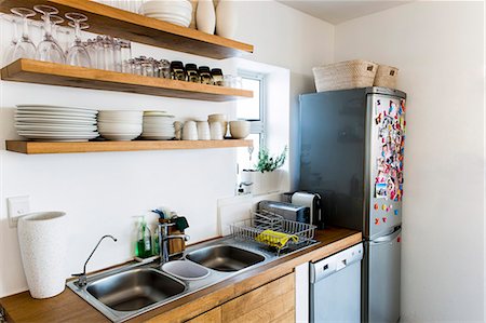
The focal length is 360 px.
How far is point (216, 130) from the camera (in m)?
1.996
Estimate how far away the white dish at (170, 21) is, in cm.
174.1
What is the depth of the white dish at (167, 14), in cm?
171.0
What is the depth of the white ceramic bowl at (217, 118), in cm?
205.3
